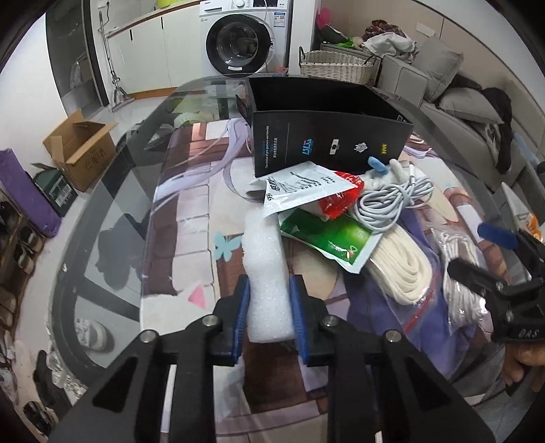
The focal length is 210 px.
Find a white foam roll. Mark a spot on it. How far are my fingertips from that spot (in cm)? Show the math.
Where the fingertips would meet: at (270, 281), depth ≈ 13.1 cm
White foam roll: at (269, 322), depth ≈ 9.9 cm
Forward = object depth − fingertip depth = 9.9 − 13.1 = -3.2 cm
Right of the fingertips ≈ -0.1 cm
Down from the fingertips ≈ 1.4 cm
Straight-line distance = √(forward² + right² + down²) = √((-3.2)² + (-0.1)² + 1.4²) = 3.5 cm
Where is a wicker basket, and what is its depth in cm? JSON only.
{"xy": [315, 63], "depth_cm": 82.1}
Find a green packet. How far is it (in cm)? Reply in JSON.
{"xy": [341, 239], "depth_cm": 14.7}
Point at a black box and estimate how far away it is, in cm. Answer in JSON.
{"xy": [332, 123], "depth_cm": 16.8}
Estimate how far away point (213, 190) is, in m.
0.20
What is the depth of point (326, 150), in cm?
19.3
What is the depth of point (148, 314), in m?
0.13
